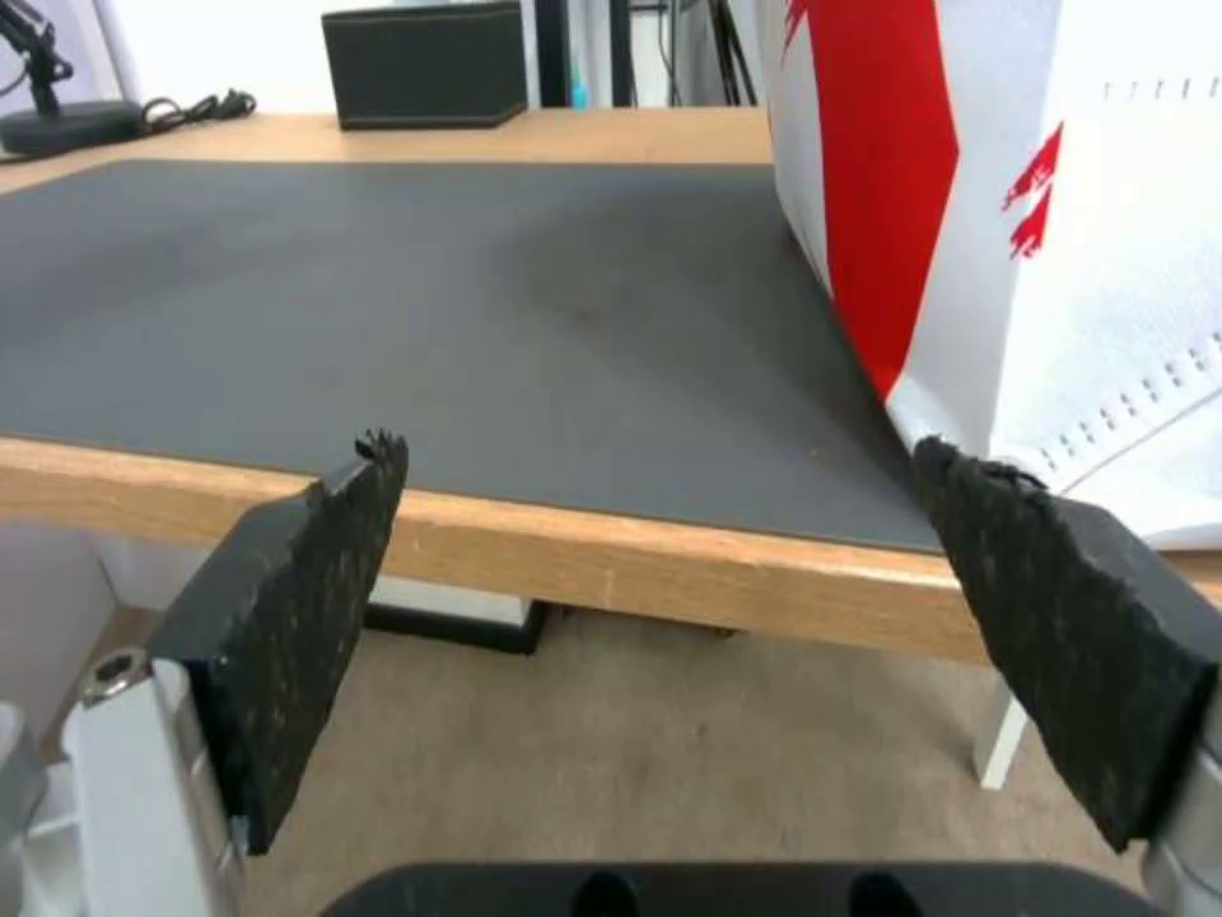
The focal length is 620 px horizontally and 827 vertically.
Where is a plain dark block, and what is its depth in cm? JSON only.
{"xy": [427, 65], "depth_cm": 69.8}
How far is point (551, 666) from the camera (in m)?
1.220
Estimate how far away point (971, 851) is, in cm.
96.4
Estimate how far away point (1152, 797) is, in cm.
7.7
